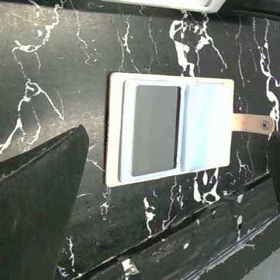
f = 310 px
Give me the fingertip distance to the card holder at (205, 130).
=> 19.0 cm
